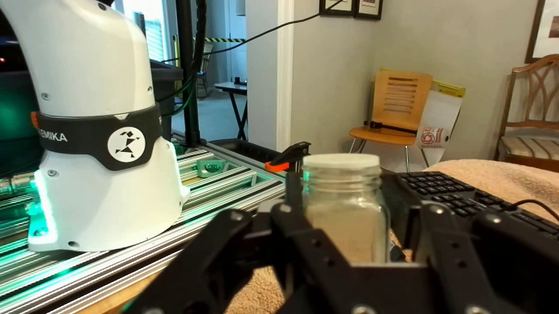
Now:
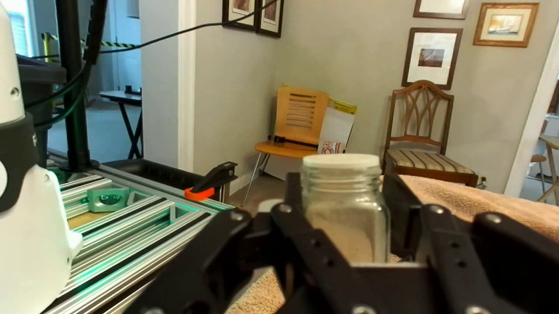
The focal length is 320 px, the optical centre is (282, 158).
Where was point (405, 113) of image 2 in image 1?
[528, 94]
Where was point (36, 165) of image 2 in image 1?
[160, 137]
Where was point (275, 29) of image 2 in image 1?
[374, 12]
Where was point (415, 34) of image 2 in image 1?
[546, 0]
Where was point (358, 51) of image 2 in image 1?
[470, 26]
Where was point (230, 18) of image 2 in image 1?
[326, 6]
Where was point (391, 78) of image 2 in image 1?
[512, 54]
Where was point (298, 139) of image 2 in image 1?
[396, 125]
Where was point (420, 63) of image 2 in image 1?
[552, 34]
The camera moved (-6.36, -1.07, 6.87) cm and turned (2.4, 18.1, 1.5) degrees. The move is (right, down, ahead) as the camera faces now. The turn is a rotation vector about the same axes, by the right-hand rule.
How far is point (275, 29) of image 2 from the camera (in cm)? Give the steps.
Match in image 1: (374, 12)
Lens distortion: small
Without the rotation = (374, 12) rotated by (-2.4, -18.1, -1.5) degrees = (266, 32)
Parallax in x = 266 - 275 = -9 px, too small to triangulate
Estimated depth: about 244.4 cm
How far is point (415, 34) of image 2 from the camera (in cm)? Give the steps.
Match in image 1: (546, 0)
Lens distortion: small
Without the rotation = (546, 0) rotated by (-2.4, -18.1, -1.5) degrees = (402, 37)
Parallax in x = 402 - 415 = -13 px
Pixels from centre = 402 - 282 = 120 px
Depth = (focal length * move right - pixels from centre * move ahead) / parallax = (320 * (-6.36) - 120 * 6.87) / (-13) = (-2035.2 - 824.4) / (-13) = -2859.6 / (-13) = 220.0 cm
